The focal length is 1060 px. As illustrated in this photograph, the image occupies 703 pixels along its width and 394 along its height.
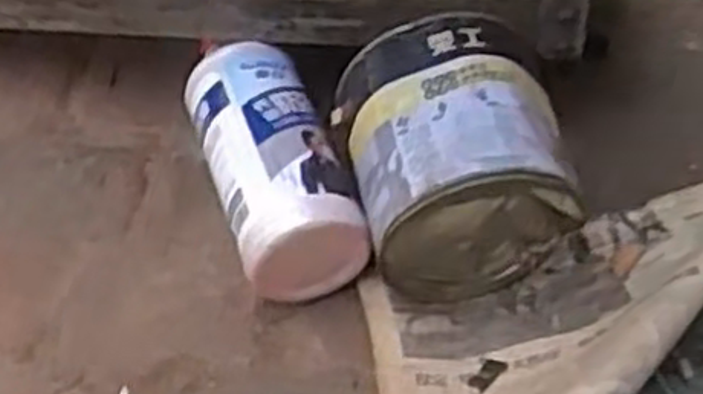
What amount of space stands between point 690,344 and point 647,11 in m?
0.398

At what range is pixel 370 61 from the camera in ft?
2.629

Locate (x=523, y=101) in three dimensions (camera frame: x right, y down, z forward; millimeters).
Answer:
(119, -66, 732)

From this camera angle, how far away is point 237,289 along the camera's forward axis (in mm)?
811

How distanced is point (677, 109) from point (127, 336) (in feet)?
1.721

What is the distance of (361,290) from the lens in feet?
2.614

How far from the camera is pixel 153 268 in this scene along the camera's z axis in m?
0.830

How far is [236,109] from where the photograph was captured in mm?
822

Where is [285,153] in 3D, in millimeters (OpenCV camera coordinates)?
(-49, -32, 786)

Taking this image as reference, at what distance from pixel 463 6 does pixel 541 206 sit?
161 millimetres

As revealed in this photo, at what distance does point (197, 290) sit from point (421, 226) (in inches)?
7.44

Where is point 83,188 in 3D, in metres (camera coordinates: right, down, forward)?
(-0.226, -0.007, 0.892)

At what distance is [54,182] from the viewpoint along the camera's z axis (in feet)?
2.946

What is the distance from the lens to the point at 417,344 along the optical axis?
75.9cm

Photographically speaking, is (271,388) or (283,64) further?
(283,64)

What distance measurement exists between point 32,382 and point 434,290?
30.5cm

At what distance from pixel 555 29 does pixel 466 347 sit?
0.255 metres

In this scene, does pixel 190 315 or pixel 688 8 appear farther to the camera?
pixel 688 8

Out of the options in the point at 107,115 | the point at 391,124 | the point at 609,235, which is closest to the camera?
the point at 391,124

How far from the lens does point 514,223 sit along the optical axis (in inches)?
30.74

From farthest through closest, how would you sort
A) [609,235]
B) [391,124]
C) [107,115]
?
[107,115]
[609,235]
[391,124]

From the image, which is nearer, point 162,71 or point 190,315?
point 190,315

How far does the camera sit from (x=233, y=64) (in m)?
0.843
